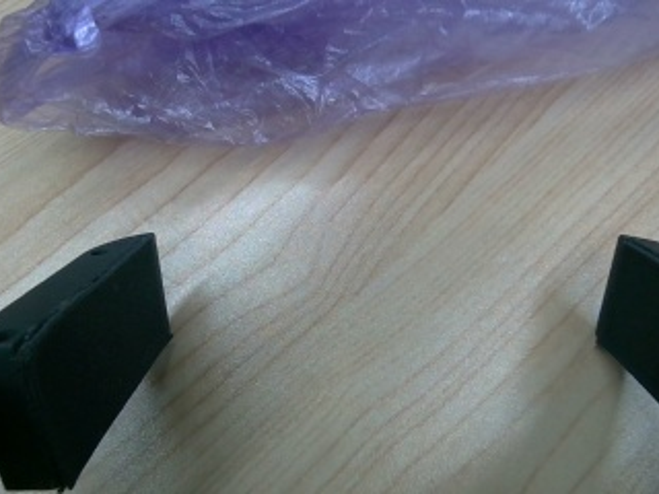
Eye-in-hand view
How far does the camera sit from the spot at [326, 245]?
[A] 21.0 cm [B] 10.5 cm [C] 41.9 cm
[B]
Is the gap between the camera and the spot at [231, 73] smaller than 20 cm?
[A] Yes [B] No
[A]
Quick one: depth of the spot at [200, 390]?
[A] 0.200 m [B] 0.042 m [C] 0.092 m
[C]
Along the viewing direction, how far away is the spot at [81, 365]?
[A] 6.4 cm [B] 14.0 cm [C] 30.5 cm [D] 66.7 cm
[A]
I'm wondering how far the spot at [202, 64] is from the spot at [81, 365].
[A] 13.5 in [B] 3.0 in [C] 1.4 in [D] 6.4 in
[B]
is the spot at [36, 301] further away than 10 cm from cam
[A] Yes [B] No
[B]
